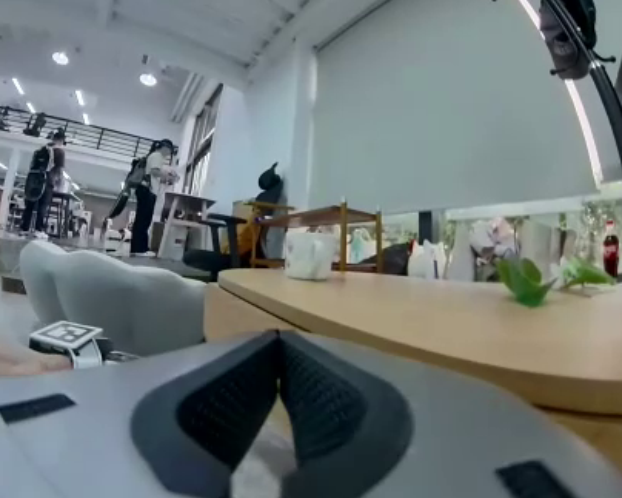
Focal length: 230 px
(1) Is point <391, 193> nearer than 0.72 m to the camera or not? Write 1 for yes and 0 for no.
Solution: 0
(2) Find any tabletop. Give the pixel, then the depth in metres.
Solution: <481, 336>, 0.15 m
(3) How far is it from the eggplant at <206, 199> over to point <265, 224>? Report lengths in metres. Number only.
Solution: No eggplant visible.
